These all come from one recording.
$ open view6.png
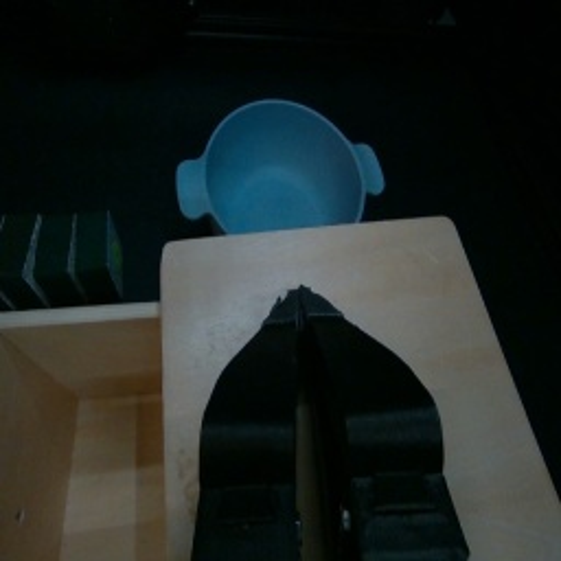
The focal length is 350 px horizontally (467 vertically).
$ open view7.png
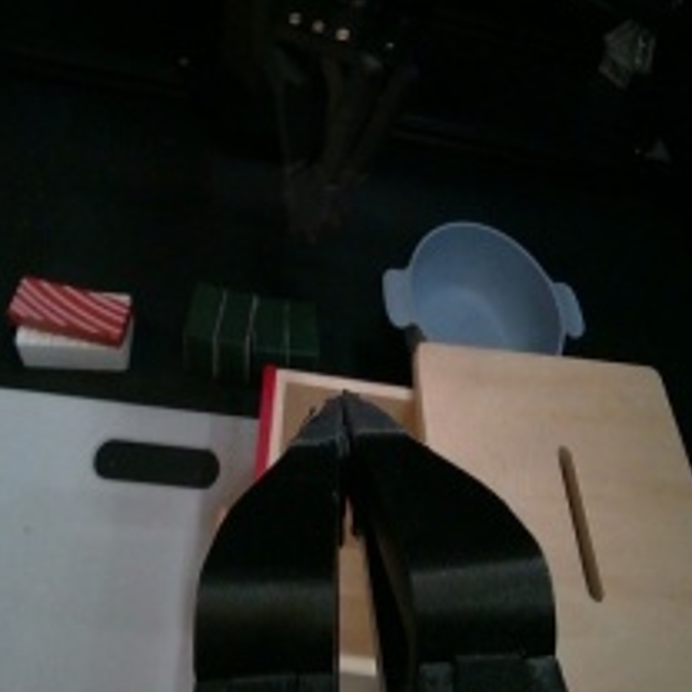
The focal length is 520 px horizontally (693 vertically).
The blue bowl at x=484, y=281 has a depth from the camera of 0.443 m.
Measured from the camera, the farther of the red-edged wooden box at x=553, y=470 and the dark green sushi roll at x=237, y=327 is the dark green sushi roll.
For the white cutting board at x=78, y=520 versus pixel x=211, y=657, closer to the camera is pixel x=211, y=657.
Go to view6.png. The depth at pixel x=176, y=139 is 0.313 m.
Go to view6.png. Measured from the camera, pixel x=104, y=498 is 0.190 m away.
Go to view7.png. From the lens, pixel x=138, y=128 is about 0.499 m away.
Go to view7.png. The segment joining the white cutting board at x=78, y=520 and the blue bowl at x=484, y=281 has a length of 0.333 m.
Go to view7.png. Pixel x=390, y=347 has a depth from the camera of 0.430 m.
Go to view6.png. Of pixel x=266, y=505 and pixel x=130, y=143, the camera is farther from pixel x=130, y=143.
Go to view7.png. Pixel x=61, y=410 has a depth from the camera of 0.344 m.
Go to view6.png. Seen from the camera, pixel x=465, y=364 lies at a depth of 0.140 m.
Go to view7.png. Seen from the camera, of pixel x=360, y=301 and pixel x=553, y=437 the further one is pixel x=360, y=301.
